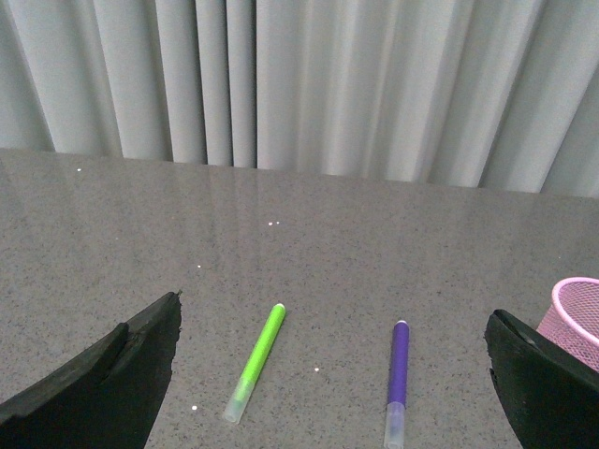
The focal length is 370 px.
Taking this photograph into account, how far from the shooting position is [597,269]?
49.7 cm

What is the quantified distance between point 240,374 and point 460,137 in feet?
1.881

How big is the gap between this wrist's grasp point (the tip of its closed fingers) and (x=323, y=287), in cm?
35.1

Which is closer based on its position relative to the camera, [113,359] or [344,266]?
[113,359]

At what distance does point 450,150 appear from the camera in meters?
0.702

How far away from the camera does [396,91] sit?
64.5 centimetres

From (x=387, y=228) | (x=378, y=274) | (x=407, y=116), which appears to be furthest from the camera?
(x=407, y=116)

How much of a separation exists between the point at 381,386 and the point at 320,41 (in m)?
0.531

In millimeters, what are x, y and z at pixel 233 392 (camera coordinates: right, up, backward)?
(-58, -143, -327)

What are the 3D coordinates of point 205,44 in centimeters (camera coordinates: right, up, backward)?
(-15.3, 30.3, -60.5)

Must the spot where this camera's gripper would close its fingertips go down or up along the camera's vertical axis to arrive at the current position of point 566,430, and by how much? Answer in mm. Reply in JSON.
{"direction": "down", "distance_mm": 19}

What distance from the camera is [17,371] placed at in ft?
1.100

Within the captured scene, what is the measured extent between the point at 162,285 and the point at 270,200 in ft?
0.824

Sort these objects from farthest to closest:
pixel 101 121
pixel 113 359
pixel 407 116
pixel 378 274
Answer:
1. pixel 101 121
2. pixel 407 116
3. pixel 378 274
4. pixel 113 359

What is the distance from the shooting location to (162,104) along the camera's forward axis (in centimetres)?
70.1

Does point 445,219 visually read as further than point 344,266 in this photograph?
Yes

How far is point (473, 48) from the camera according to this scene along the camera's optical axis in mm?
599

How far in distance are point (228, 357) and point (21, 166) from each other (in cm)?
63.4

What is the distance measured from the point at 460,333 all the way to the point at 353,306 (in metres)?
0.116

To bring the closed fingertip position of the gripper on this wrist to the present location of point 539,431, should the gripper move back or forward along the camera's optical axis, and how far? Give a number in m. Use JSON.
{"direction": "back", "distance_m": 0.021}

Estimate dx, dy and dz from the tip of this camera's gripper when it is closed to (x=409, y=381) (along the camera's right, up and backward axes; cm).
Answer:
(9.3, -11.8, -24.2)

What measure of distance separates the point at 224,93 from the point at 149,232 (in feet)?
0.935

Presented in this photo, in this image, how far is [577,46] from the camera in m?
0.567

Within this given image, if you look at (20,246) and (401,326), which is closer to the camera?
(401,326)

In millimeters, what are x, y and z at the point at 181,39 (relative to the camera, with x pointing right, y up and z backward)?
(-194, 314, -610)

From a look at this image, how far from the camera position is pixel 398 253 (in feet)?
1.683

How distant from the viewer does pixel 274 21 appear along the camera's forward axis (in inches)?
22.84
